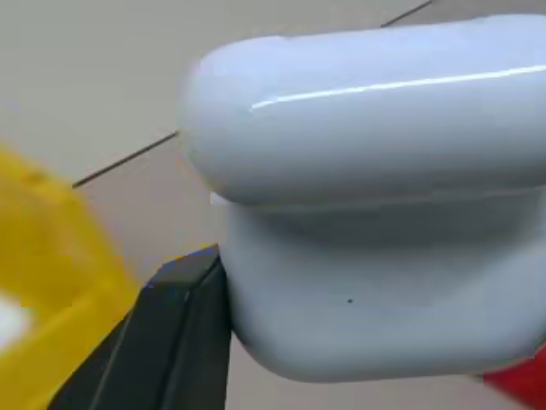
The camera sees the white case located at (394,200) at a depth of 76 millimetres.
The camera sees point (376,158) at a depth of 72 millimetres.
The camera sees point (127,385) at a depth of 66 millimetres.
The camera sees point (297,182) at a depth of 74 millimetres.
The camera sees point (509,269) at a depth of 82 millimetres.
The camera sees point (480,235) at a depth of 82 millimetres.
